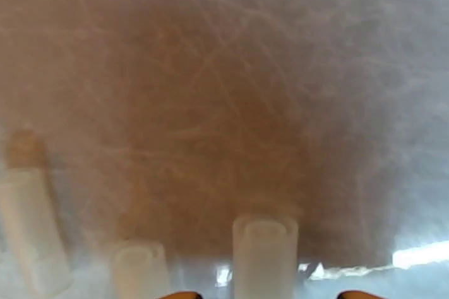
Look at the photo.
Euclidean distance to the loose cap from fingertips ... 14 mm
